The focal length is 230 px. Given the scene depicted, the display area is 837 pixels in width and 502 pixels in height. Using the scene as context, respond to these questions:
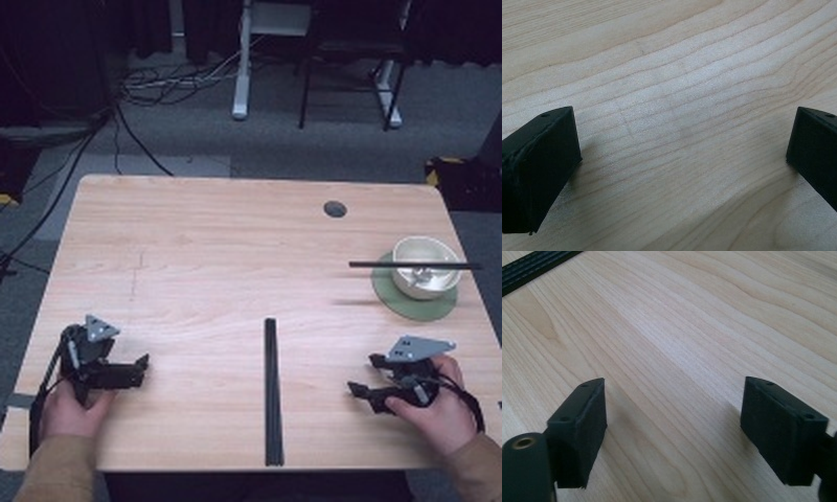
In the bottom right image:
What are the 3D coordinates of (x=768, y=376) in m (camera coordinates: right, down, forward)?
(0.051, 0.000, 0.120)

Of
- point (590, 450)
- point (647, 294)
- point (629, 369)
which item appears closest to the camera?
point (590, 450)

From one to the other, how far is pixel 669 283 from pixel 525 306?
9.4cm

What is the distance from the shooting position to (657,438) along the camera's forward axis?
0.340ft

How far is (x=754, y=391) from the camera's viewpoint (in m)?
0.085

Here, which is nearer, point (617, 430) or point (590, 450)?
point (590, 450)

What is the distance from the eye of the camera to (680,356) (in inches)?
4.89

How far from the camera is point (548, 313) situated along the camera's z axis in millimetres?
136

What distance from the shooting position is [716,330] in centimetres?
13.3

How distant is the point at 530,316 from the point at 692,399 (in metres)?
0.111

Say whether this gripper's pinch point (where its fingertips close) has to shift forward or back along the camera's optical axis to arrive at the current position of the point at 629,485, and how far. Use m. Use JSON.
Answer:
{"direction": "back", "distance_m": 0.018}

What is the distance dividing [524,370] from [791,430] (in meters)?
0.126

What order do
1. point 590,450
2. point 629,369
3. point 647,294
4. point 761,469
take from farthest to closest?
1. point 647,294
2. point 629,369
3. point 761,469
4. point 590,450

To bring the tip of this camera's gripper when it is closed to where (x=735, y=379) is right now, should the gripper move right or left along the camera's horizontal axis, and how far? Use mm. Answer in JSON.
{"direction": "right", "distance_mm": 33}

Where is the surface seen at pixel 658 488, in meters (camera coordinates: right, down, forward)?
(-0.005, 0.047, 0.094)

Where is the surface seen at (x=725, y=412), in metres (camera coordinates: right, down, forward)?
(0.027, 0.017, 0.110)

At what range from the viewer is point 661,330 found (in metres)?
0.132

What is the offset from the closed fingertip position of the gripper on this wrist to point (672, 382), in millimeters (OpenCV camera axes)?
(0, -6, 4)

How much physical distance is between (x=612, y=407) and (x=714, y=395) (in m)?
0.050

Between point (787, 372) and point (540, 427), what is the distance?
12.6 cm

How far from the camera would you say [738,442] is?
104mm

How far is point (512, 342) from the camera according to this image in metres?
0.126

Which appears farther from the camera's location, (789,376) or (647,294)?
(647,294)

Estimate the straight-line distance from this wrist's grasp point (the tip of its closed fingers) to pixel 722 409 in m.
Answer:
0.025

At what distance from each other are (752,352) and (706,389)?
0.114 feet

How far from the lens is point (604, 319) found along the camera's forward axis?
13.5cm
